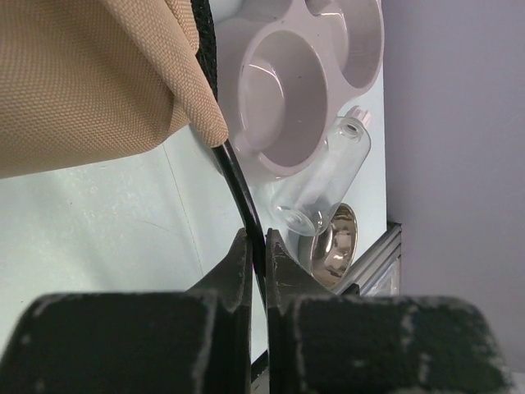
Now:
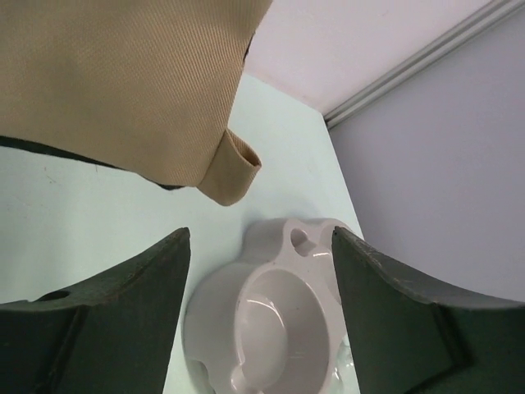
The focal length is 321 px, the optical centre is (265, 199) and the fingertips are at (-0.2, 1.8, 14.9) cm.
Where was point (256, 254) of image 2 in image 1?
[262, 8]
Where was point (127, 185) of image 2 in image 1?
out of view
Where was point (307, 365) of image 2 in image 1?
[302, 132]
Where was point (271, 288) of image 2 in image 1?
[274, 52]
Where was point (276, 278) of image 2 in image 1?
[281, 41]
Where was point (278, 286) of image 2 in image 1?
[282, 50]
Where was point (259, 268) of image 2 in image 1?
[265, 27]
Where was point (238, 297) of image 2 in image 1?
[242, 61]
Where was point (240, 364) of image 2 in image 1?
[244, 129]
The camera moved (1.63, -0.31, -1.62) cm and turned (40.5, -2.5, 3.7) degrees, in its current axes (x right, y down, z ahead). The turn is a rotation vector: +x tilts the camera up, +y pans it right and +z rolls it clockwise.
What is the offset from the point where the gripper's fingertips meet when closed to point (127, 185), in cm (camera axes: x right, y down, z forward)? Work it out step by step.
Match in image 1: out of view, so can't triangulate
Estimated depth ≈ 30.0 cm
Right of the camera = (x - centre x) × depth / focal length = (127 - 265) × 30.0 / 321 = -12.9 cm
Down from the camera = (y - centre y) × depth / focal length = (185 - 199) × 30.0 / 321 = -1.3 cm
Offset = (right, down, depth) - fingertips = (-12.9, -1.3, 30.0) - (-0.2, 1.8, 14.9) = (-12.7, -3.1, 15.1) cm
Would the fingertips close on that exact spot? no
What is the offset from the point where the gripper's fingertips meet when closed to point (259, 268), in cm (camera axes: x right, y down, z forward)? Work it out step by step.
Match in image 1: (265, 27)
Lens distortion: small
With the camera's turn undone = (265, 27) rotated by (-40.5, 2.5, -3.7) degrees = (276, 269)
Disparity in x = 276 - 259 = 17 px
Pixels from centre = 276 - 265 = 11 px
Depth = (focal length × move right - pixels from centre × move ahead) / disparity = (321 × 1.63 - 11 × (-1.62)) / 17 = (523.23 - (-17.82)) / 17 = 541.05 / 17 = 31.8 cm
Right of the camera = (x - centre x) × depth / focal length = (259 - 265) × 31.8 / 321 = -0.6 cm
Down from the camera = (y - centre y) × depth / focal length = (268 - 199) × 31.8 / 321 = 6.8 cm
Offset = (right, down, depth) - fingertips = (-0.6, 6.8, 31.8) - (-0.2, 1.8, 14.9) = (-0.4, 5.0, 16.9) cm
Would the fingertips close on that exact spot? no
